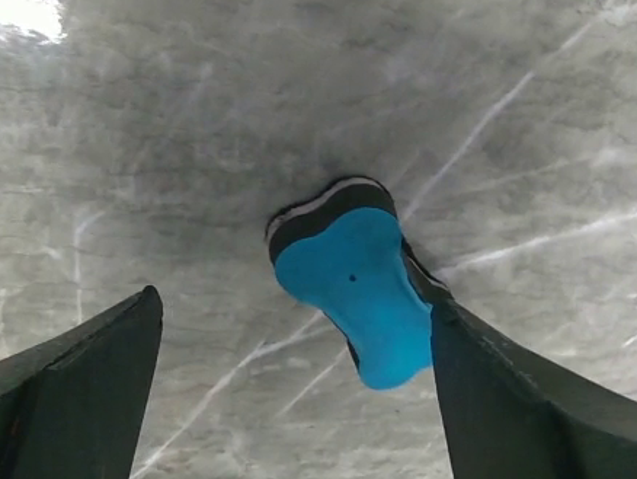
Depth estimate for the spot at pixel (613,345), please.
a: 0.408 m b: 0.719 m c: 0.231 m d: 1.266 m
c

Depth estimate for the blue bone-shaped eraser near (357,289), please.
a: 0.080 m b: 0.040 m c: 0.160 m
c

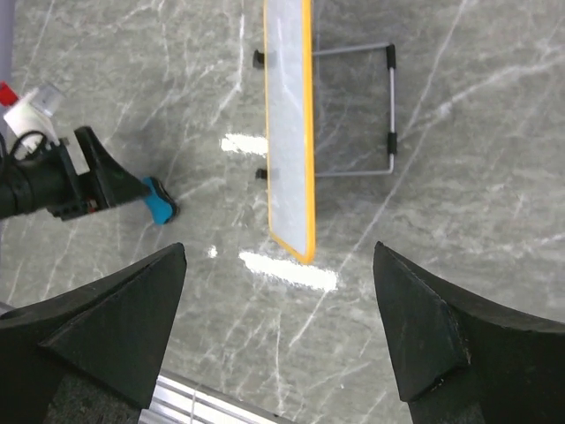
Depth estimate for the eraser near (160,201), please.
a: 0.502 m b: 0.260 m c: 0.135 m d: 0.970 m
a

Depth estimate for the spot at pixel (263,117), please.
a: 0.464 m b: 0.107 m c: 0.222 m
a

